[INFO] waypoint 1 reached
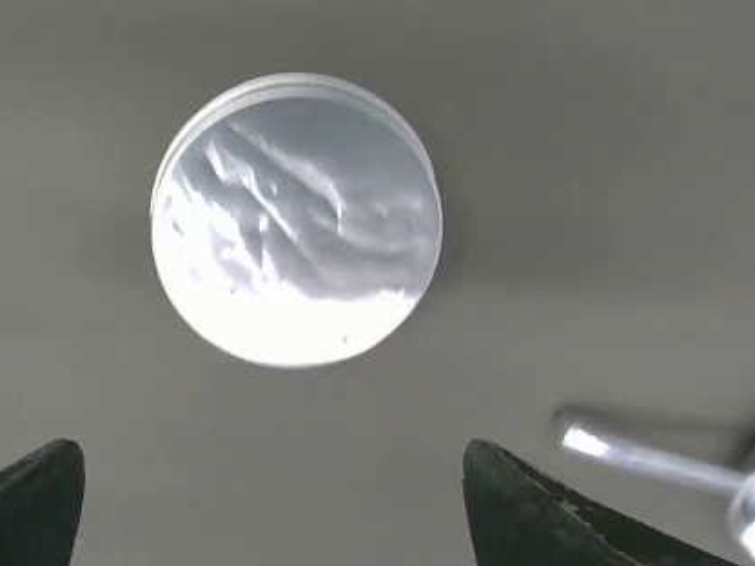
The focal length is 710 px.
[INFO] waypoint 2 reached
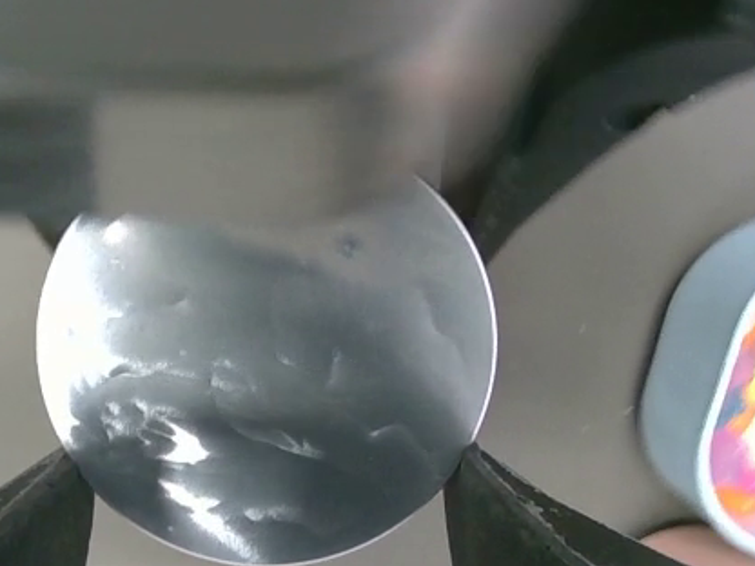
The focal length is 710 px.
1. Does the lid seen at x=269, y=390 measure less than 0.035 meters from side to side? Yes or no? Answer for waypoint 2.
no
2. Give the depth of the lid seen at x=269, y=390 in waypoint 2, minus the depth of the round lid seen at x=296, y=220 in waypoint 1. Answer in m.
-0.077 meters
